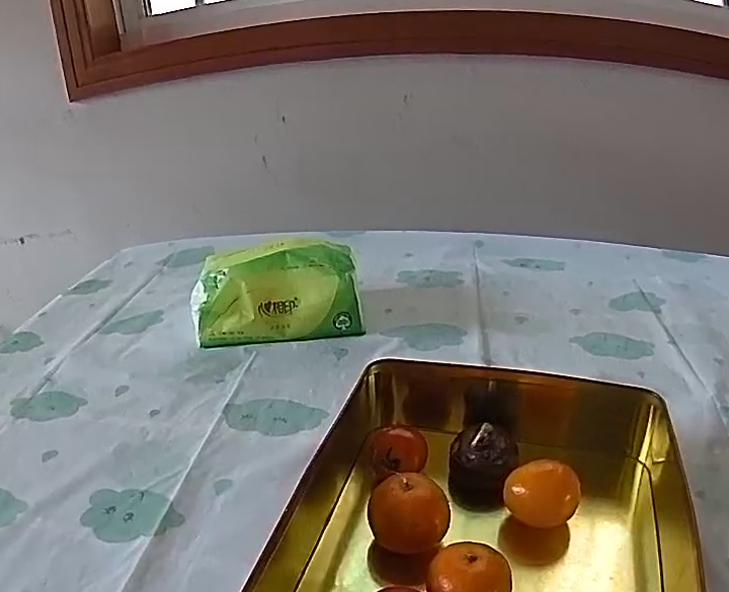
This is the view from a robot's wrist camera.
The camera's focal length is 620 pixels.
how far past the spot at (552, 354) is the spot at (683, 122), depth-wise
[millimeters] A rough figure will do. Answer: 377 mm
From the camera's viewpoint, is the spot at (95, 413) closer in than the spot at (609, 229)? Return a boolean. Answer: true
The spot at (372, 210) — depth, in millimeters? A rough figure will do. Answer: 992 mm
The spot at (169, 492): less than 200 mm from camera? Return a boolean. Answer: false
How far does the spot at (718, 392) lie from the point of view of this shot, in millimeters? A rough figure will do. Answer: 416 mm
